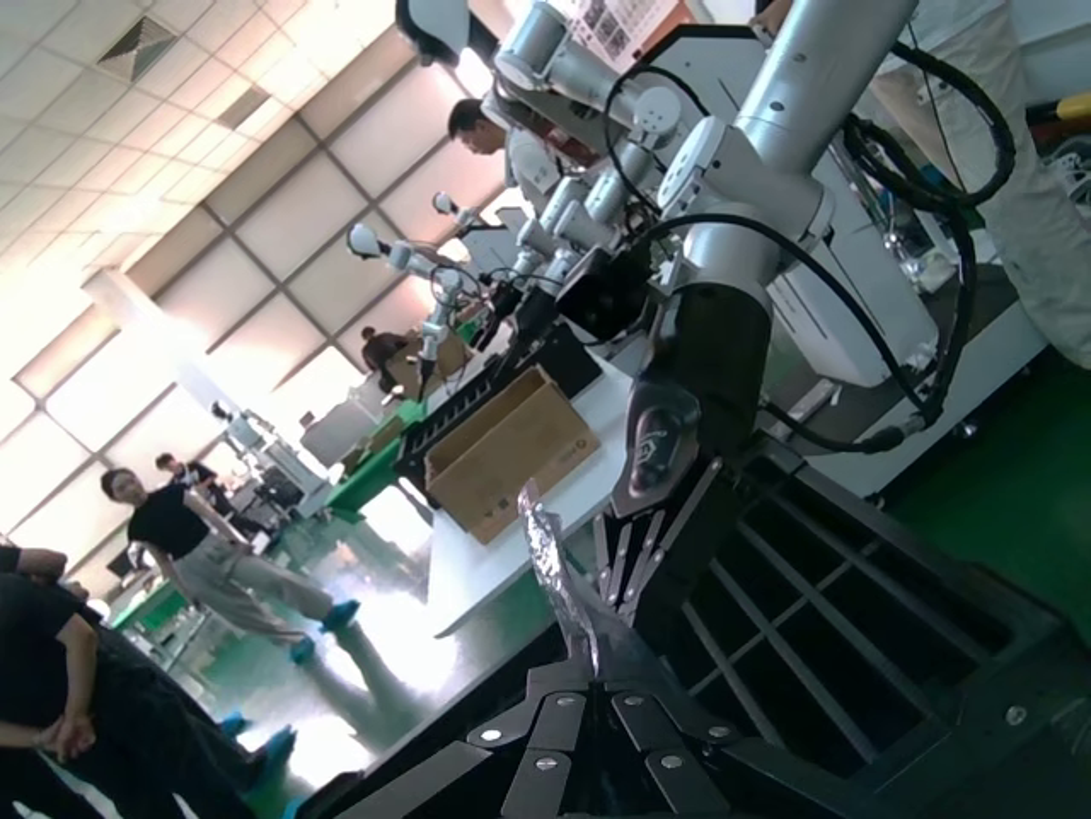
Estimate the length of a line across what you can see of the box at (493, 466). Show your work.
Actual size ≈ 30.0 cm
Endpoints: (444, 508), (568, 403)
Size in the image = sqrt((568 - 444)^2 + (508 - 403)^2) = 162 px
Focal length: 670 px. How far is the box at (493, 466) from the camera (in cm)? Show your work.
Distance = focal length * actual size / size in the image = 670 * 30.0 / 162 = 124.1 cm
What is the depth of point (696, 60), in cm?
139.6
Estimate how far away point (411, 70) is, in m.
6.424
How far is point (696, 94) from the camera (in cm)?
141.4
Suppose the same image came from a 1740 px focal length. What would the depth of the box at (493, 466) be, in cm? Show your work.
Distance = focal length * actual size / size in the image = 1740 * 30.0 / 162 = 322.2 cm
